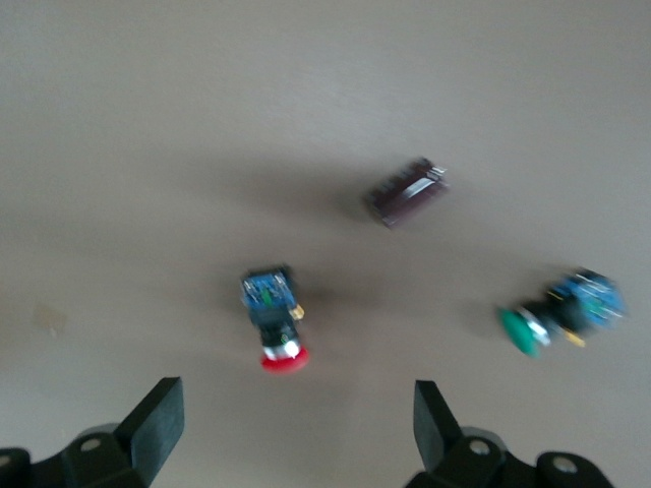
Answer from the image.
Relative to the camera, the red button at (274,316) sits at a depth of 29.7 cm.
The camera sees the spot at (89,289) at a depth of 32.9 cm.
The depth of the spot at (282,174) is 29.9 cm.
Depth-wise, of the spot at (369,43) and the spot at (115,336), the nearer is the spot at (369,43).
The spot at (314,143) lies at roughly 29.2 cm from the camera.
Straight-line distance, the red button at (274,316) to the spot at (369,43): 20.9 cm.
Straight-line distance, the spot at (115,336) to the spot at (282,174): 20.3 cm.
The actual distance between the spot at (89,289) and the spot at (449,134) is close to 31.5 cm.
